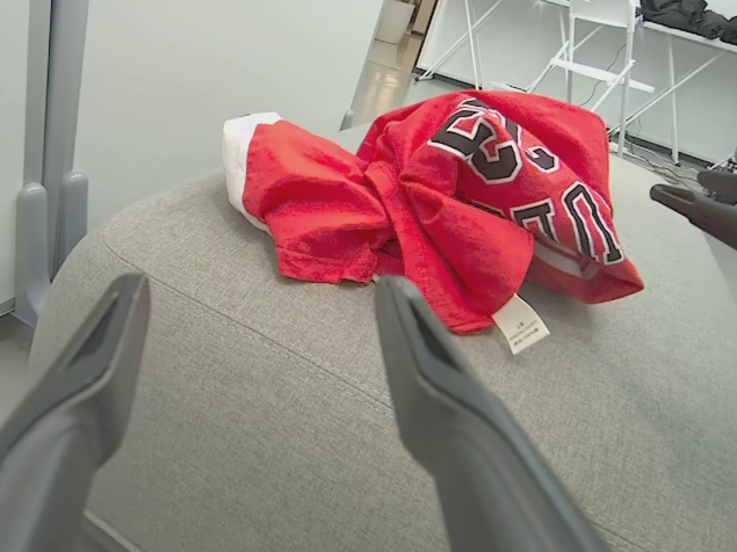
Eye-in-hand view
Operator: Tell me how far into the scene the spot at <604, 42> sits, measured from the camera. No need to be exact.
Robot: 350 cm
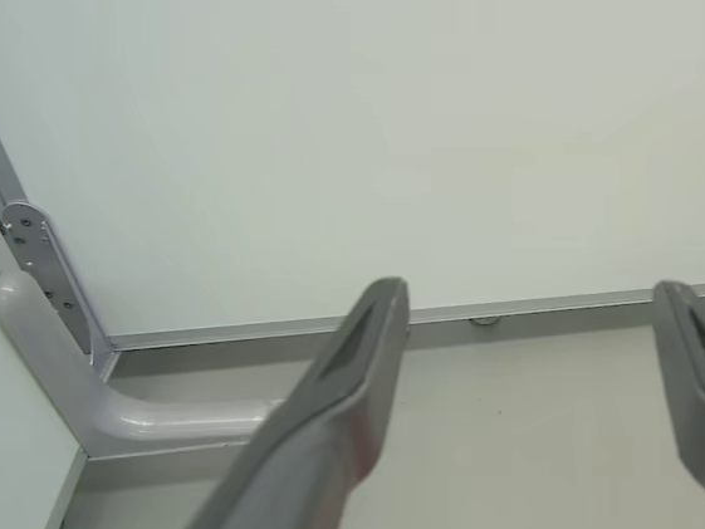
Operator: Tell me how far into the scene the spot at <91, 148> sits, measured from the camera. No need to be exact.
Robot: 56 cm
